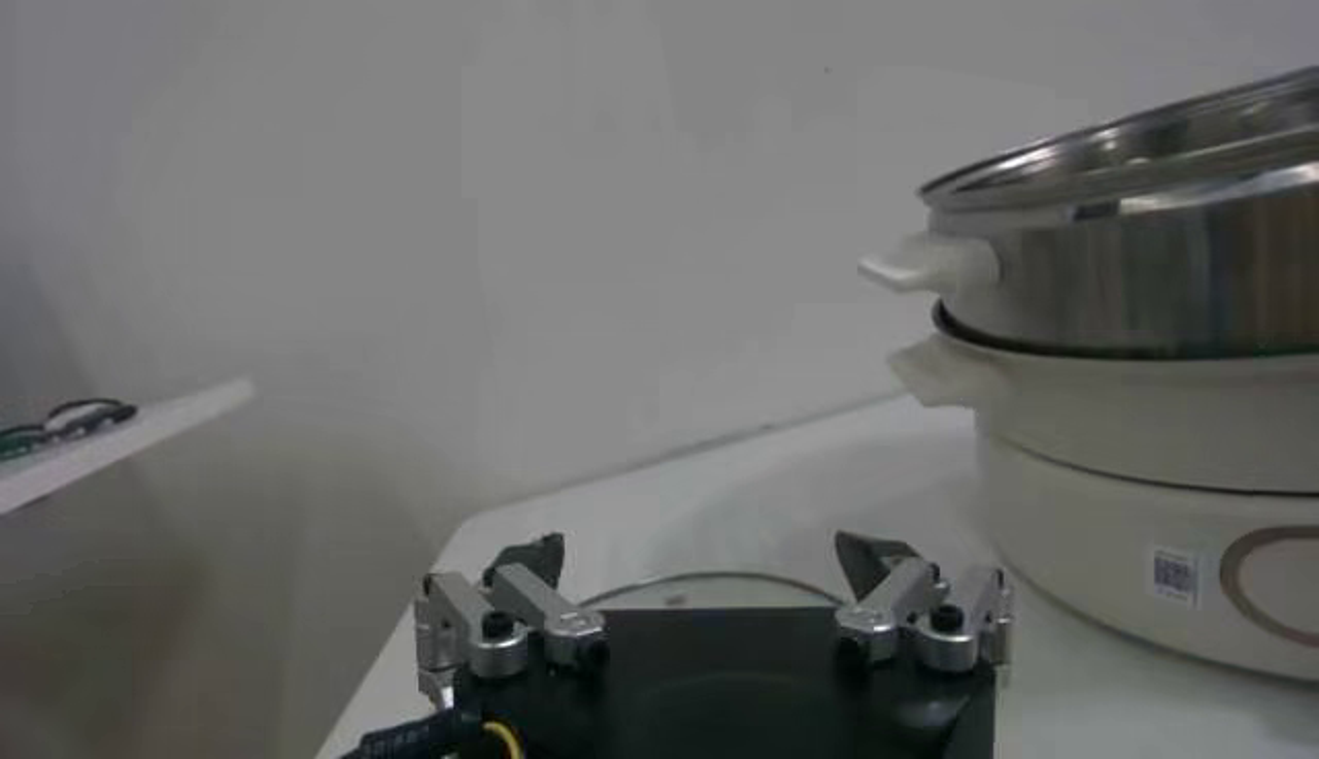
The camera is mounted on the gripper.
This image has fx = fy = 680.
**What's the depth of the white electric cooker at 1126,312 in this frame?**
It's about 25.3cm away.

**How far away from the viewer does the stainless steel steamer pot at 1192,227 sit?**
I'd say 22.7cm.

